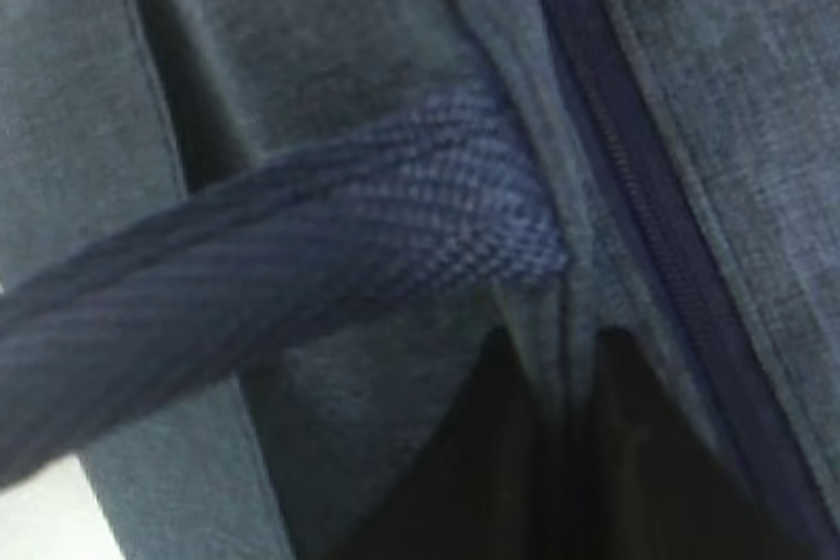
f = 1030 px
the bag at [813, 84] fingertip range = 4.8 centimeters.
sideways move to the loop handle at [229, 294] = 3.2 centimeters left.
vertical aim offset for the loop handle at [229, 294], gripper frame = 2.3 centimeters up.
